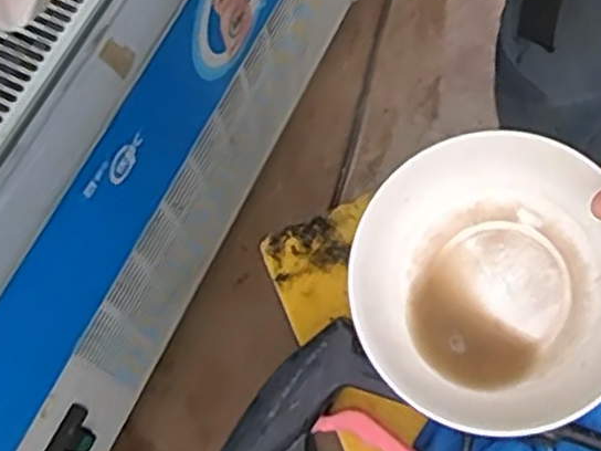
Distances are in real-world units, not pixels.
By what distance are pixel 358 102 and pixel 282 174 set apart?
16.2cm

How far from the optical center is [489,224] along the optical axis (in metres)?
0.437

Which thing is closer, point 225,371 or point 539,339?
point 539,339

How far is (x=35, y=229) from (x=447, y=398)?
329 millimetres

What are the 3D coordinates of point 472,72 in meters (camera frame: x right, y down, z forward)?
(0.259, -0.231, 1.183)

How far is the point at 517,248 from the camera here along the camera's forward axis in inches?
16.86

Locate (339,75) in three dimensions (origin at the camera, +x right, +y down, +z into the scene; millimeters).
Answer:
(60, -229, 1217)

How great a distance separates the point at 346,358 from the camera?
58.4 centimetres

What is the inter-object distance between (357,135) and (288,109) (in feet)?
0.415

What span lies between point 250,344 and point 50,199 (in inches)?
21.96

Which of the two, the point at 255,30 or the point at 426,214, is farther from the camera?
the point at 255,30

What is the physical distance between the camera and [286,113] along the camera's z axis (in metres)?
1.118

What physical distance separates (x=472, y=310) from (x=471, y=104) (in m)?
0.775

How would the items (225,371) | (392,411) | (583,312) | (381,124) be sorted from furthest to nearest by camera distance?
(381,124), (225,371), (392,411), (583,312)

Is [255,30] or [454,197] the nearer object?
[454,197]

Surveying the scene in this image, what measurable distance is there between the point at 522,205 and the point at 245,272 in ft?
2.391

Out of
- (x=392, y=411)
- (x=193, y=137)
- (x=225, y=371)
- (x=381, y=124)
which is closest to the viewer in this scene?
(x=392, y=411)

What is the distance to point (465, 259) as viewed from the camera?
1.438 ft

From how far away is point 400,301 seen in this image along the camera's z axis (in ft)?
1.396

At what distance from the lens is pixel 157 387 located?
1070 mm

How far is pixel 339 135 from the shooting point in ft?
3.917

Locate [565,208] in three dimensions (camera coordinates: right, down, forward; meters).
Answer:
(0.137, -0.009, 0.405)

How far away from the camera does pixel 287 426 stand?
588 mm
